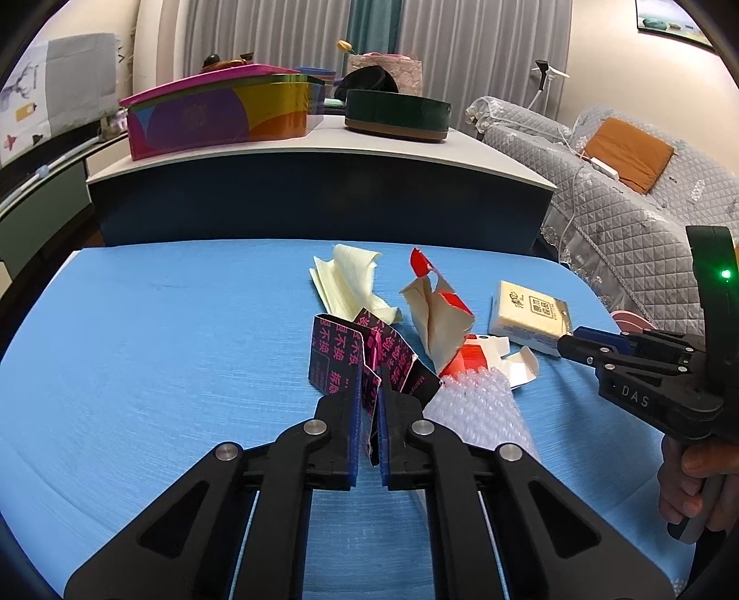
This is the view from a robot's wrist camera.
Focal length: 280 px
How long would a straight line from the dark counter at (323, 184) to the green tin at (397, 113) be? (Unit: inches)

roughly 5.2 inches

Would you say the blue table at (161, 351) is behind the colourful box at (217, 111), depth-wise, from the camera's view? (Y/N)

N

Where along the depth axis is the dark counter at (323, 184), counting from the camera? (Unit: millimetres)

roughly 252 millimetres

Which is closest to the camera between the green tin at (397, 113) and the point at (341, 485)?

the point at (341, 485)

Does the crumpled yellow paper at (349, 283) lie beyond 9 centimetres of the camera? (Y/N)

Y

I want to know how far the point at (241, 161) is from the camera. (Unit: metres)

roughly 0.227 metres

